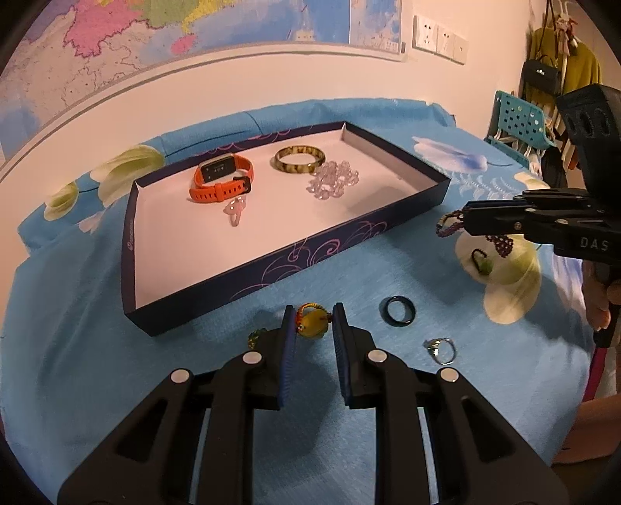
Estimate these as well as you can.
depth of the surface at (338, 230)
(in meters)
Looks like 0.159 m.
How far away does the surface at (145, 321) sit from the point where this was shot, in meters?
Looks like 0.115 m.
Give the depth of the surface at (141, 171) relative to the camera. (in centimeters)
Maybe 26.8 cm.
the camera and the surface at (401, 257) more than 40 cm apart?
no
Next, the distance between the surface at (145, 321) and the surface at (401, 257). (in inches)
Around 7.4 in.
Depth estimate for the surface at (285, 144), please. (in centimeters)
The surface at (285, 144) sits about 28.7 cm away.
